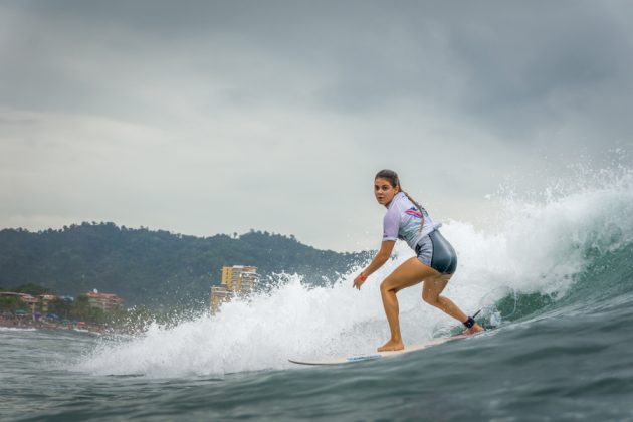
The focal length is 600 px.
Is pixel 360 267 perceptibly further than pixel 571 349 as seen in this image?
Yes

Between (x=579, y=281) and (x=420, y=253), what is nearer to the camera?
(x=420, y=253)

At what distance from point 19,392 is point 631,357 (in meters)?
6.75

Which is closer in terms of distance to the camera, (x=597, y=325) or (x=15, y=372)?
(x=597, y=325)

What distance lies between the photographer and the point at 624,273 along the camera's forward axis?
8875mm

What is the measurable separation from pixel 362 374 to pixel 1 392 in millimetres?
4715

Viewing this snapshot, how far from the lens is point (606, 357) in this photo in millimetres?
4762

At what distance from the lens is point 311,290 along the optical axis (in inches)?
452

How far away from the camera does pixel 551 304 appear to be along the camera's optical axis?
30.4ft

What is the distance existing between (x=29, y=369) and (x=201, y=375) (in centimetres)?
477

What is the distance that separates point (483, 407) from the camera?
159 inches

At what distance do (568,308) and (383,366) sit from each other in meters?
3.44

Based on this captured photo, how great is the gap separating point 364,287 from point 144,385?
15.0 feet

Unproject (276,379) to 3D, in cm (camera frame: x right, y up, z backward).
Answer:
(-40, -168, -603)

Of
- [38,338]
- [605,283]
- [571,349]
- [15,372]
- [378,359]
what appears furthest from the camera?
[38,338]

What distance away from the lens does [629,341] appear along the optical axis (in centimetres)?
514

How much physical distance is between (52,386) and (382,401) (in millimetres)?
5396

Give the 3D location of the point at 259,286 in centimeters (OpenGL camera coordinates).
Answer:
(-116, -155, -1228)

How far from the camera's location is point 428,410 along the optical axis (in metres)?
4.15

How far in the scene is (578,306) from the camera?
7.81m

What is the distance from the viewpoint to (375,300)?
34.6 ft

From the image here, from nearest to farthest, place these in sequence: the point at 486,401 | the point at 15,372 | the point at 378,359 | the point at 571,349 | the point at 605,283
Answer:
the point at 486,401
the point at 571,349
the point at 378,359
the point at 605,283
the point at 15,372

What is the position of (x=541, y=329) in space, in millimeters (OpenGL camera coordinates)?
(2245, -1180, -6027)
